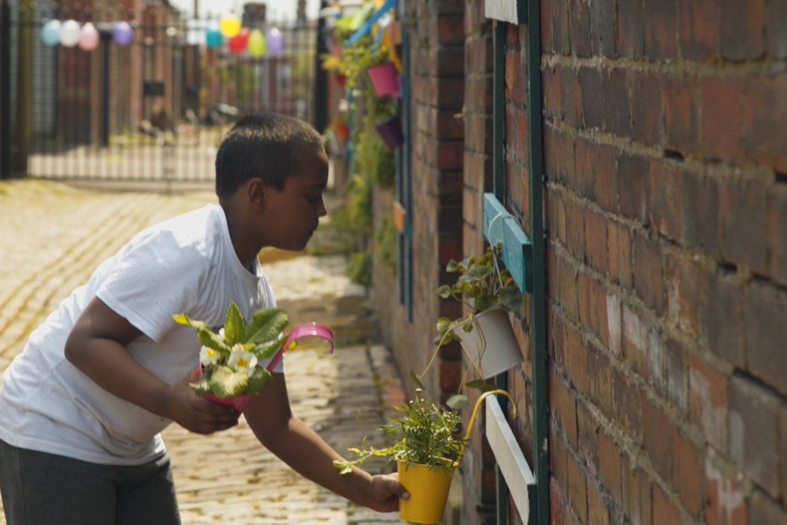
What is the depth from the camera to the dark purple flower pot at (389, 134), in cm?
668.0
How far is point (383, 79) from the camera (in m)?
6.75
